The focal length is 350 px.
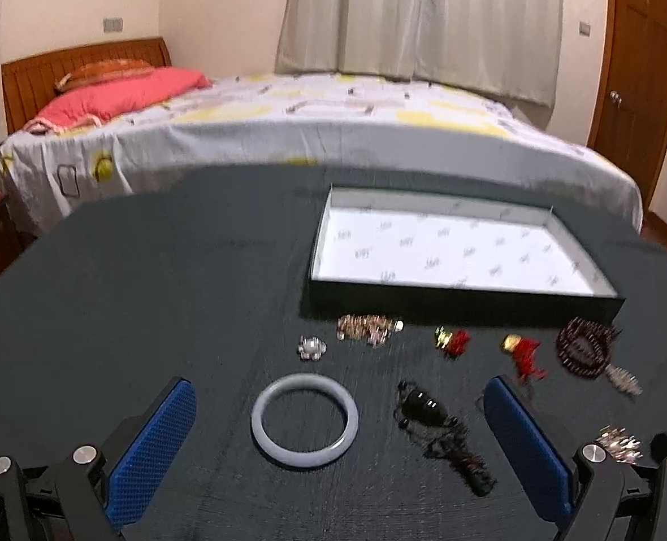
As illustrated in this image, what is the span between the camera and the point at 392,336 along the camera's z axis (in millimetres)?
280

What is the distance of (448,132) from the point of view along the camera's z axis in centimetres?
64.5

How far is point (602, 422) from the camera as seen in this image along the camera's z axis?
0.644 feet

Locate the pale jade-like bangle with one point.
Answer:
(304, 428)

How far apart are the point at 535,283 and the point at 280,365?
0.928 feet

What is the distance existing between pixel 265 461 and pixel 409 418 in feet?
0.325

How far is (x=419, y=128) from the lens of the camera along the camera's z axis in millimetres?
653

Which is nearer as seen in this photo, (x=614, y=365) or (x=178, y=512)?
(x=178, y=512)

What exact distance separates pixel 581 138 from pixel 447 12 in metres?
1.205

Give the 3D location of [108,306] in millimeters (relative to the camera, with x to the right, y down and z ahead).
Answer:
(-227, 34, 299)

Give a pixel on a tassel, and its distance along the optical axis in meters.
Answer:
(471, 467), 0.180 meters

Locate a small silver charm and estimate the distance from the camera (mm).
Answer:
(310, 349), 262 mm

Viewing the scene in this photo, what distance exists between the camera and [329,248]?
0.386 metres

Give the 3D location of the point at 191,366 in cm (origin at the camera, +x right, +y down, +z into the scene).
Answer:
(-11.0, 7.4, 24.7)

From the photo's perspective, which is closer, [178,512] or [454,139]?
[178,512]

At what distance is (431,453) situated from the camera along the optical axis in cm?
19.4

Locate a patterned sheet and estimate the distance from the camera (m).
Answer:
(340,127), 0.679 m

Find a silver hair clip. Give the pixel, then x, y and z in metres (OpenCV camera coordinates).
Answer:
(623, 383), at (0.257, 0.097, 0.218)

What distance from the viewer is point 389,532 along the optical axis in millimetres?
152

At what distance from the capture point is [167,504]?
15.7 cm

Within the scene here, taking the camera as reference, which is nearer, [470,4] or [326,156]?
[326,156]

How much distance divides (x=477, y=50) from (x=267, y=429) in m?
2.087
